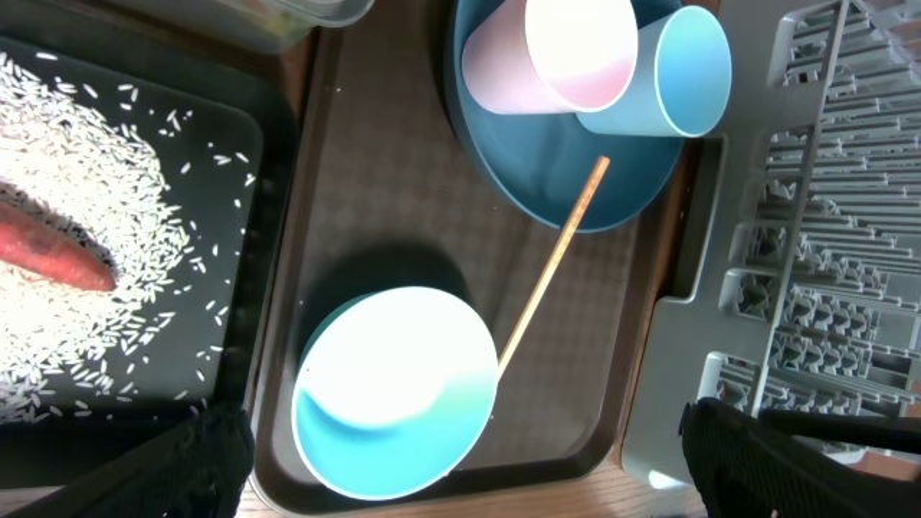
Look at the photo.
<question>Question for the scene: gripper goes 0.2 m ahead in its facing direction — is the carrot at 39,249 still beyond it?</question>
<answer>no</answer>
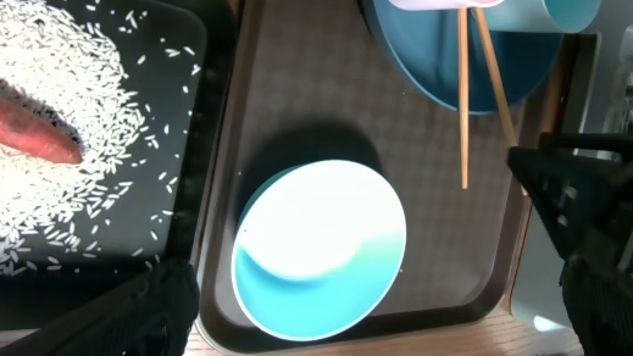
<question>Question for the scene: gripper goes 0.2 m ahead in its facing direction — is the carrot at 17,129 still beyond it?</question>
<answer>no</answer>
